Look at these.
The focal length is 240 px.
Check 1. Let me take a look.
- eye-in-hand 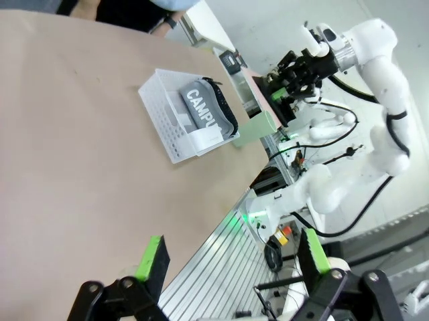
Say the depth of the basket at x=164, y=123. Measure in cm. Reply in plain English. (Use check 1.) It's roughly 51.8 centimeters from the lens.
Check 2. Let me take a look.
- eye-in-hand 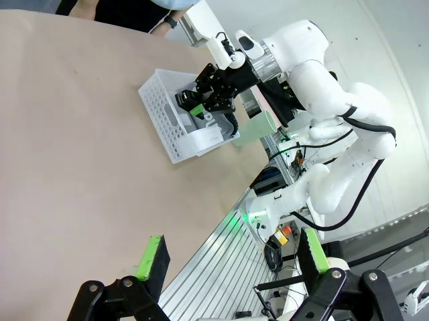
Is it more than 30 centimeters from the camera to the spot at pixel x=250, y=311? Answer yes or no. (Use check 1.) yes
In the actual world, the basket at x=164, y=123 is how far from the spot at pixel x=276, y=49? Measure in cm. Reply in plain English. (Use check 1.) That's roughly 272.6 centimeters.
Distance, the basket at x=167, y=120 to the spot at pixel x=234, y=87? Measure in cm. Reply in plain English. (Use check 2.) I get 16.0 centimeters.
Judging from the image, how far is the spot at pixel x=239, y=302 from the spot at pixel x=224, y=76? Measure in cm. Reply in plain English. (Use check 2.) The distance is about 72.9 centimeters.
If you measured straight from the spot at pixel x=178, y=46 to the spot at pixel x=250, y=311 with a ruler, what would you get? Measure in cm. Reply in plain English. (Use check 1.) Around 99.8 centimeters.
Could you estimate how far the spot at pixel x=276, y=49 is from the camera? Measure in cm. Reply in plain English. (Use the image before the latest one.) Maybe 272.6 centimeters.
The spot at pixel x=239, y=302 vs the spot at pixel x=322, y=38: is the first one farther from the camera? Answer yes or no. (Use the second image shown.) yes
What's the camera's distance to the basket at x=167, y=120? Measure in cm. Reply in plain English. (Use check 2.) It's about 51.0 centimeters away.
